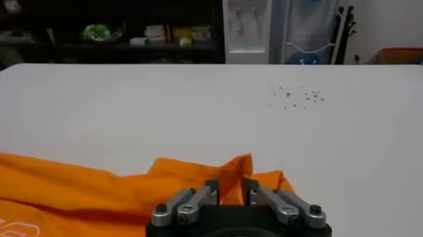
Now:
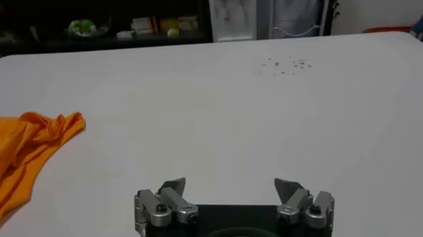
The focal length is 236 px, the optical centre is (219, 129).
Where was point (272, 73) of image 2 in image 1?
[282, 105]
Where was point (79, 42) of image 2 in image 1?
[93, 46]
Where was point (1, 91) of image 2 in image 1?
[6, 103]
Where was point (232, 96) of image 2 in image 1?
[239, 130]
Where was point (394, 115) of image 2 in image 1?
[414, 168]
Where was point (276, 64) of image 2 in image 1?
[288, 94]
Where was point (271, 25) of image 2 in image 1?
[285, 41]
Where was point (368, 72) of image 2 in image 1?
[385, 111]
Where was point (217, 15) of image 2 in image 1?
[231, 27]
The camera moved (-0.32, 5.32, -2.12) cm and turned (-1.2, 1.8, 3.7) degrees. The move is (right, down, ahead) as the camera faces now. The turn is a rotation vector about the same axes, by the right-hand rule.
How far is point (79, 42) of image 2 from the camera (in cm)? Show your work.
Same point in image 1: (93, 46)
Lens distortion: small
With the camera's turn undone = (93, 46) rotated by (1.2, -1.8, -3.7) degrees = (77, 48)
Parallax in y = 48 - 42 = 6 px, too small to triangulate
Estimated depth ≈ 181.3 cm
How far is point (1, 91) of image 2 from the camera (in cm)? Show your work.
Same point in image 1: (6, 103)
Lens distortion: small
With the camera's turn undone = (6, 103) rotated by (1.2, -1.8, -3.7) degrees = (-10, 112)
Parallax in y = 112 - 91 = 21 px
Pixels from centre = 112 - 129 = -17 px
Depth = (focal length · move down - pixels from centre · move ahead) / parallax = (236 · 5.32 - (-17) · (-2.12)) / 21 = (1255.52 - 36.04) / 21 = 1219.48 / 21 = 58.1 cm
